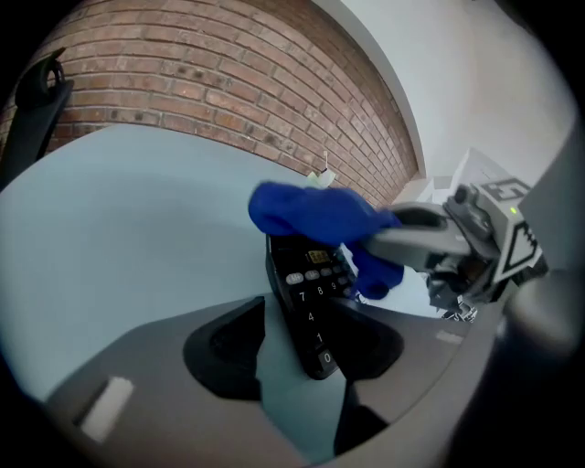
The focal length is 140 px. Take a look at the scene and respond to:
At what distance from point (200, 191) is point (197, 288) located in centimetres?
15.6

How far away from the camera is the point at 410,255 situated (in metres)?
0.094

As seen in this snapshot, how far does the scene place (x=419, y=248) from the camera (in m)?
0.086

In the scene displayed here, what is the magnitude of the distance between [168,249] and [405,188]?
1.894 meters

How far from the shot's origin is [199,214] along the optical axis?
0.156 meters

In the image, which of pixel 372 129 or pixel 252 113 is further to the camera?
pixel 372 129

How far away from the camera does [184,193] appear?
166mm

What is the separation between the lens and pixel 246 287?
0.124 metres

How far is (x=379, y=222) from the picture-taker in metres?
0.102

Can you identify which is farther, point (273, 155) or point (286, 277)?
point (273, 155)

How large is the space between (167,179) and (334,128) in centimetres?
71.6

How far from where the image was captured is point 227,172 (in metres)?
0.280

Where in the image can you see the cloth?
(314,211)

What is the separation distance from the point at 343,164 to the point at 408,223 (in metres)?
0.753

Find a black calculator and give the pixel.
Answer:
(309, 295)

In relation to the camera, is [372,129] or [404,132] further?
[404,132]

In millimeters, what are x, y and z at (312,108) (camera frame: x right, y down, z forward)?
(86, -535, 470)

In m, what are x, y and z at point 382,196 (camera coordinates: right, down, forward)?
(0.893, -0.356, 1.199)

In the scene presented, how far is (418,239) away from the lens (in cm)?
8.8
